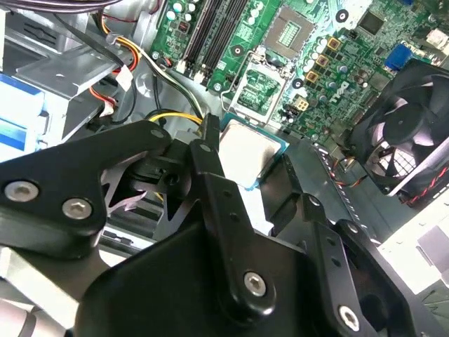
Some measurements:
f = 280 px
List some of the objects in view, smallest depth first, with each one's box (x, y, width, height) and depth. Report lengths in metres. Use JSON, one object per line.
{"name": "black cooling fan", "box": [349, 60, 100, 137], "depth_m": 0.218}
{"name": "blue connector", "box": [384, 44, 29, 27], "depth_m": 0.282}
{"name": "green motherboard", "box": [151, 0, 287, 144], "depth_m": 0.295}

